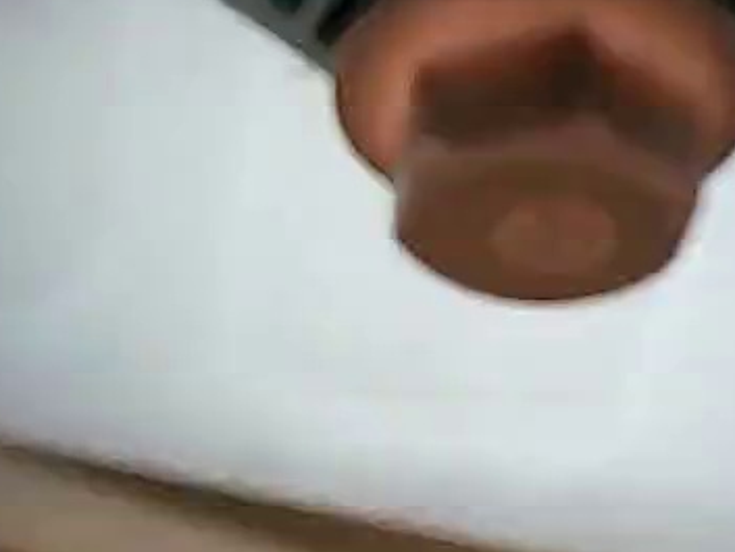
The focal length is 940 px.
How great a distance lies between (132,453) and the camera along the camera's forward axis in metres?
0.243

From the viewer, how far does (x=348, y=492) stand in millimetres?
259

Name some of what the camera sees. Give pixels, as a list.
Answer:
- bolt (546, 119)

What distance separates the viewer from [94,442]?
24.1 cm

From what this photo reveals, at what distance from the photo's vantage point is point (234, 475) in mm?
250

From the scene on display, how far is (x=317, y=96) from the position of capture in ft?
0.858

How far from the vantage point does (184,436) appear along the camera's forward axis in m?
0.247

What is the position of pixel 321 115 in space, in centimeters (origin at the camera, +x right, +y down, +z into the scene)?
(-1.3, -4.4, 26.2)

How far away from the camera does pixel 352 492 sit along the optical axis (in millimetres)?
260

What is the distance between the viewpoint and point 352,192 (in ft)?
0.864
